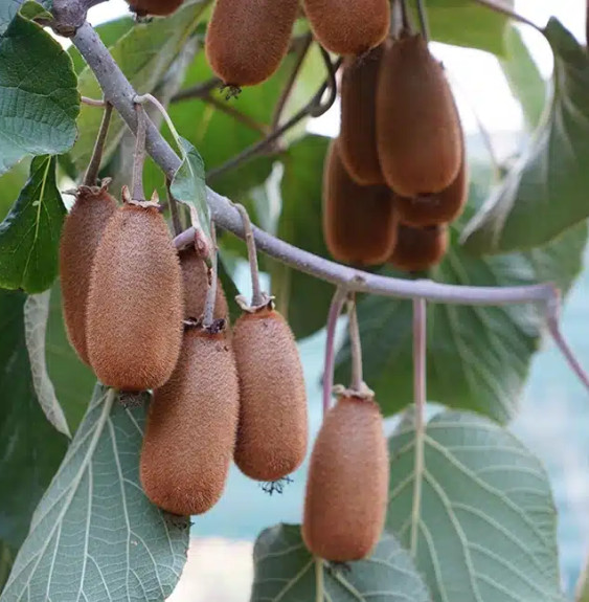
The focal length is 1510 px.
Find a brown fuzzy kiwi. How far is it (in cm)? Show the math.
Position in the image: (135, 303)
Edge pixels: (133, 388), (139, 206)
Apparent size = √((139 - 133)² + (388 - 206)²) = 182 px
Real size ≈ 6.3 cm
Distance = focal length × real size / apparent size = 1510 × 6.3 / 182 = 52.3 cm
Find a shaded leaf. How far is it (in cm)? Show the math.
Position in the image: (39, 358)
Edge pixels: (31, 295), (60, 431)
Apparent size = √((60 - 31)² + (431 - 295)²) = 139 px
Real size ≈ 6.1 cm
Distance = focal length × real size / apparent size = 1510 × 6.1 / 139 = 66.3 cm
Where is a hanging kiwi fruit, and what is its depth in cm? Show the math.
Position in the image: (356, 216)
Edge pixels: (330, 147), (376, 264)
Apparent size = √((376 - 330)² + (264 - 147)²) = 126 px
Real size ≈ 6.0 cm
Distance = focal length × real size / apparent size = 1510 × 6.0 / 126 = 71.9 cm
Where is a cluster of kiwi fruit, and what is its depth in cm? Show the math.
Position in the image: (179, 355)
Edge pixels: (78, 188), (267, 481)
Apparent size = √((267 - 78)² + (481 - 188)²) = 349 px
Real size ≈ 12.4 cm
Distance = focal length × real size / apparent size = 1510 × 12.4 / 349 = 53.7 cm
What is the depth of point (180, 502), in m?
0.539
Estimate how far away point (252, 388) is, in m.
0.561
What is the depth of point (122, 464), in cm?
60.5
